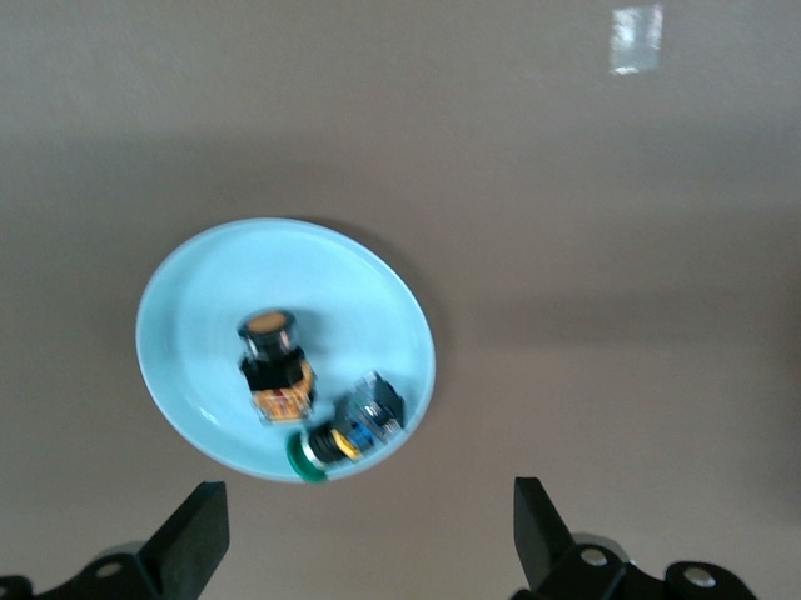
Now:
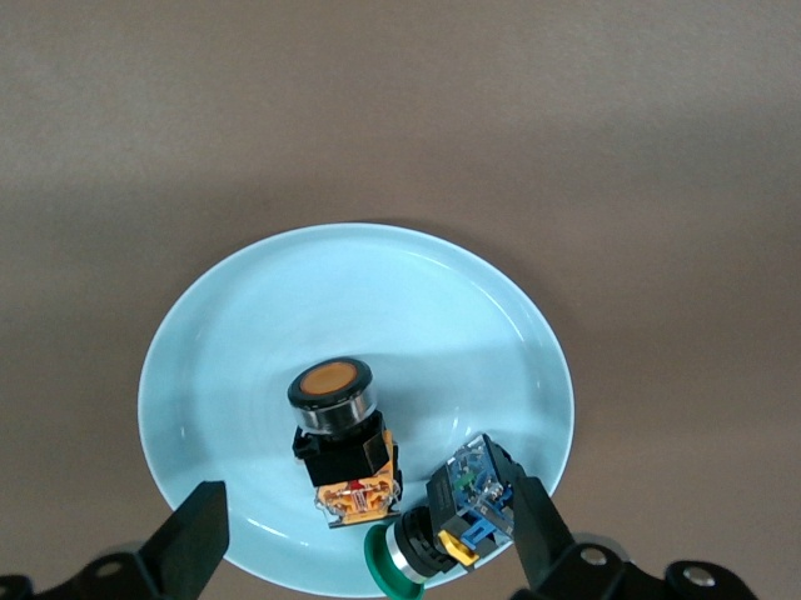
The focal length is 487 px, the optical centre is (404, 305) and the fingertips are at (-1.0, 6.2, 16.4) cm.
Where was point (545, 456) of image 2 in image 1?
[417, 393]
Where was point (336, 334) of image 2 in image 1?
[275, 291]
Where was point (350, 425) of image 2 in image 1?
[279, 356]
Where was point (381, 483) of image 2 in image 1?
[297, 396]
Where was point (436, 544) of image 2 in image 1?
[331, 441]
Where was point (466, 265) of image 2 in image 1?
[365, 258]
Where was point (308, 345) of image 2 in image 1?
[255, 296]
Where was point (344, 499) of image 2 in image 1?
[271, 404]
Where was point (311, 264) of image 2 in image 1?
[261, 242]
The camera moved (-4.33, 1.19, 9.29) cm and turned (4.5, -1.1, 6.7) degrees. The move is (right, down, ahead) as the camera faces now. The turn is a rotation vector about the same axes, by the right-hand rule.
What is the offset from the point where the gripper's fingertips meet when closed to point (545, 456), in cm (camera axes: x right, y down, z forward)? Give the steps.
Same point in image 1: (417, 393)
Lens distortion: small
Without the rotation = (417, 393) rotated by (-4.5, 1.1, -6.7) degrees = (439, 430)
Shift in x = 439 − 545 = -106 px
Pixels from centre = 439 − 404 = 35 px
Depth = (focal length × move right − pixels from centre × move ahead) / shift = (487 × (-4.33) − 35 × 9.29) / (-106) = (-2108.71 − 325.15) / (-106) = -2433.86 / (-106) = 23.0 cm
Right of the camera = (x − centre x) × depth / focal length = (545 − 404) × 23.0 / 487 = 6.7 cm
Down from the camera = (y − centre y) × depth / focal length = (456 − 305) × 23.0 / 487 = 7.1 cm
From the fingertips = (right, down, depth) − fingertips = (6.7, 7.1, 23.0) − (-1.0, 6.2, 16.4) = (7.7, 0.9, 6.6) cm
Between the fingers? no
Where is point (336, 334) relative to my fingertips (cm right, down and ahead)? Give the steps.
Same point in image 1: (275, 291)
Lens distortion: small
Without the rotation = (275, 291) rotated by (-4.5, 1.1, -6.7) degrees = (286, 344)
Shift in x = 286 − 336 = -50 px
Pixels from centre = 286 − 404 = -118 px
Depth = (focal length × move right − pixels from centre × move ahead) / shift = (487 × (-4.33) − (-118) × 9.29) / (-50) = (-2108.71 − (-1096.22)) / (-50) = -1012.49 / (-50) = 20.2 cm
Right of the camera = (x − centre x) × depth / focal length = (336 − 404) × 20.2 / 487 = -2.8 cm
Down from the camera = (y − centre y) × depth / focal length = (334 − 305) × 20.2 / 487 = 1.2 cm
From the fingertips = (right, down, depth) − fingertips = (-2.8, 1.2, 20.2) − (-1.0, 6.2, 16.4) = (-1.8, -5.0, 3.8) cm
Between the fingers? no
